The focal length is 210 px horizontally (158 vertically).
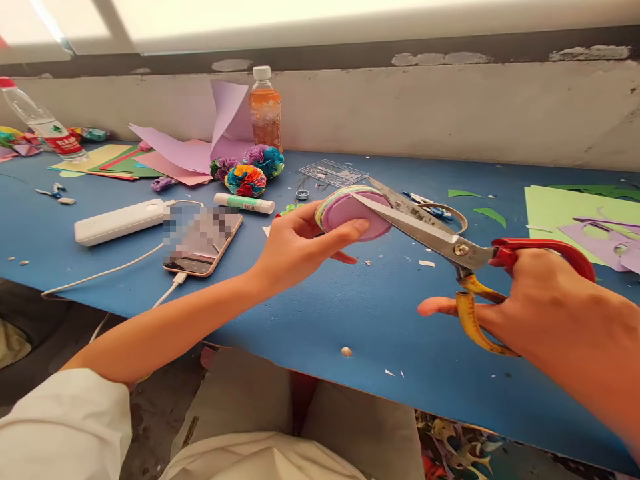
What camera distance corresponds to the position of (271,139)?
450mm

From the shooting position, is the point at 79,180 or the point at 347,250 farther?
the point at 79,180

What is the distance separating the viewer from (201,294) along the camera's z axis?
0.570 ft

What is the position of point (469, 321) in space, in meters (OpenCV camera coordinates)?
(0.109, 0.082, 0.194)

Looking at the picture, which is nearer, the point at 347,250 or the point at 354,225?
the point at 354,225

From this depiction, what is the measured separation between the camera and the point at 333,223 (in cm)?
16.3

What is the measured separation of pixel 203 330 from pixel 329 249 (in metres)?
0.162

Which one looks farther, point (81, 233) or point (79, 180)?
point (79, 180)

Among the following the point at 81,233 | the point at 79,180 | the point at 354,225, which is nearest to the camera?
the point at 354,225

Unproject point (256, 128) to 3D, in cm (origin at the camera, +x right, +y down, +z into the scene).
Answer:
(-13.4, -31.2, 42.3)

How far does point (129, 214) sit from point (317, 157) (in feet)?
1.506

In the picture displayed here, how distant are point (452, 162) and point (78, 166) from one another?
0.954 m

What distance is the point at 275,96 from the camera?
15.14 inches

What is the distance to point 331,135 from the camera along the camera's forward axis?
1.851 ft

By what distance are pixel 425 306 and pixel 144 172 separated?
0.634m

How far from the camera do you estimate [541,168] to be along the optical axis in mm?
613

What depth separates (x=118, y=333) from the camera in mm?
161

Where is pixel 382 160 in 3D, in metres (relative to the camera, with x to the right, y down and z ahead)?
(0.142, -0.252, 0.553)

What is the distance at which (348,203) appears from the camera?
157 mm

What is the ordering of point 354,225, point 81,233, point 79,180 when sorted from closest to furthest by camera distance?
point 354,225, point 81,233, point 79,180

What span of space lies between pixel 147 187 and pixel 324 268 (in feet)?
1.485

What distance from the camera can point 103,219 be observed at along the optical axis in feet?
0.939

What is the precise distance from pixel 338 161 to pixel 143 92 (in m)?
0.664
